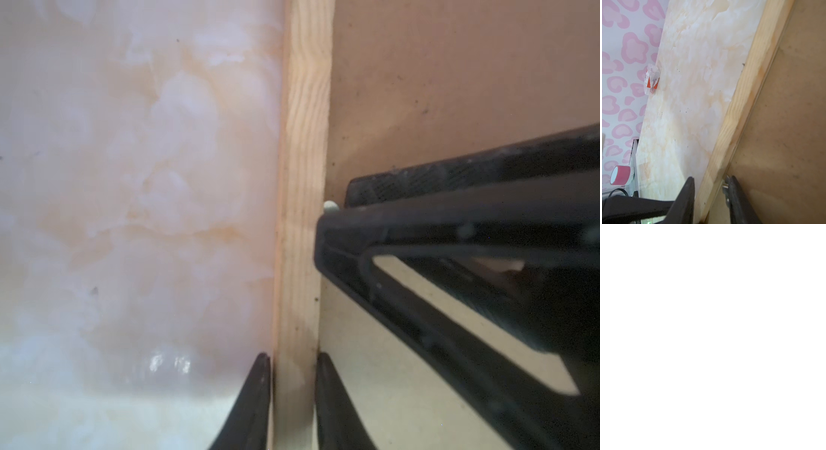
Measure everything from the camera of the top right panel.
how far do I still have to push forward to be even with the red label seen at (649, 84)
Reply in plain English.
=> Around 26.6 cm forward.
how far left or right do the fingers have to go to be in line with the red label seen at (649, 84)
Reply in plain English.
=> That's 15.9 cm left.
